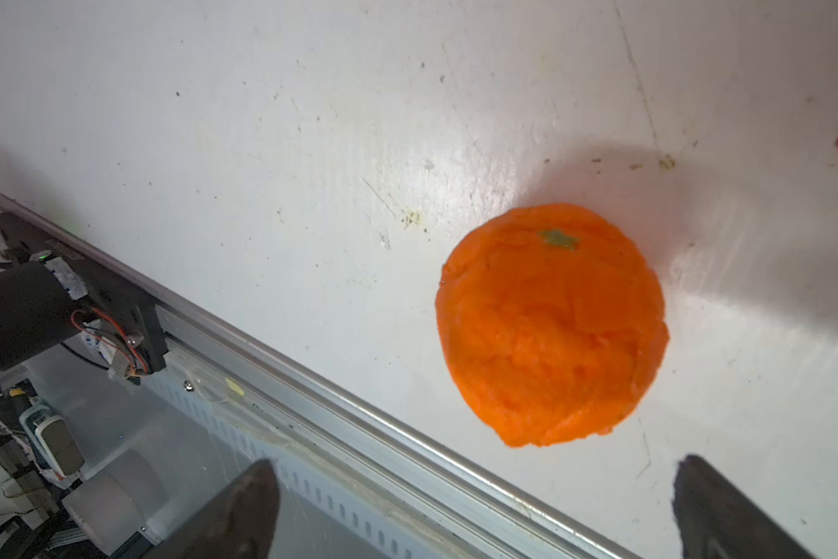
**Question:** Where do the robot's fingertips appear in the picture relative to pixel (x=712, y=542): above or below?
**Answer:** Above.

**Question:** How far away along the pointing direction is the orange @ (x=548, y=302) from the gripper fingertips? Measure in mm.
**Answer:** 21 mm.

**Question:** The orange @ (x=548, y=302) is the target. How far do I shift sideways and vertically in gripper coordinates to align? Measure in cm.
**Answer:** Right by 1.5 cm, up by 3.1 cm.

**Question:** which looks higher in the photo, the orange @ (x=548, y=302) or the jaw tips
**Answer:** The orange @ (x=548, y=302).

